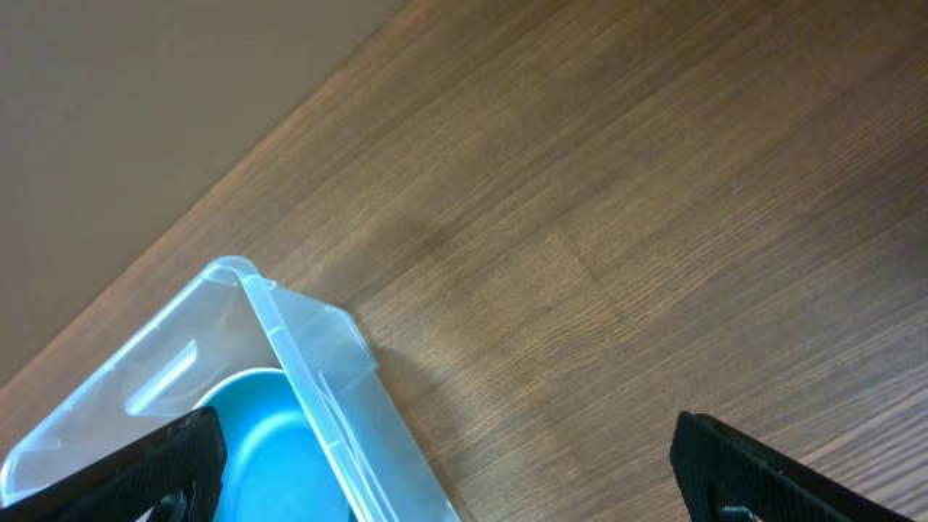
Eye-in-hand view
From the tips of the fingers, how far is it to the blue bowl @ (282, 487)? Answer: 0.353 m from the fingertips.
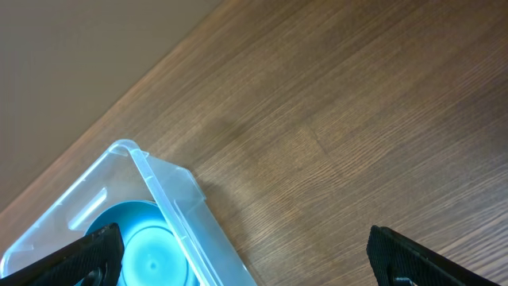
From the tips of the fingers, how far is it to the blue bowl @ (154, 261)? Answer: 0.350 m from the fingertips.
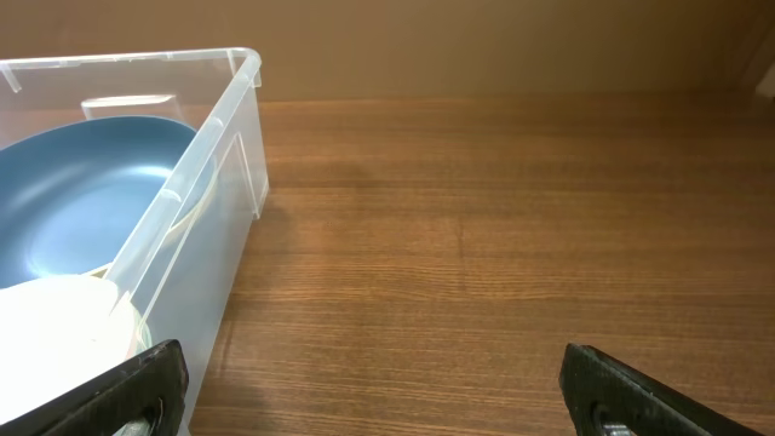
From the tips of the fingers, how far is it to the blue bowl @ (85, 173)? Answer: 0.398 m from the fingertips.
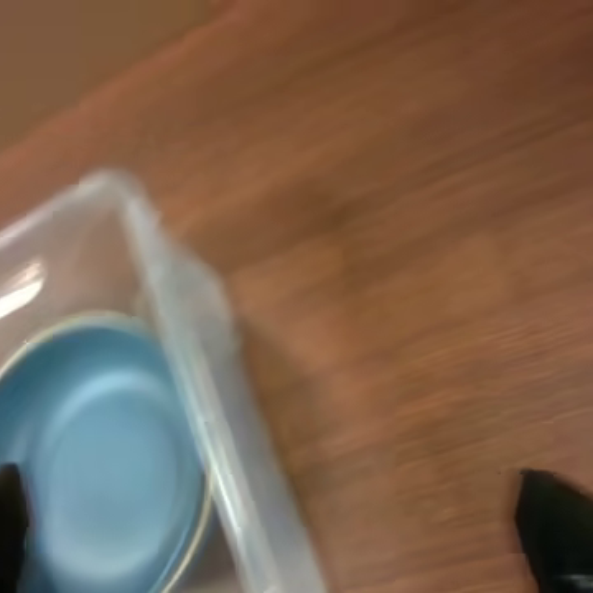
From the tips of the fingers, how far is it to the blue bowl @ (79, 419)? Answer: 0.333 m from the fingertips.
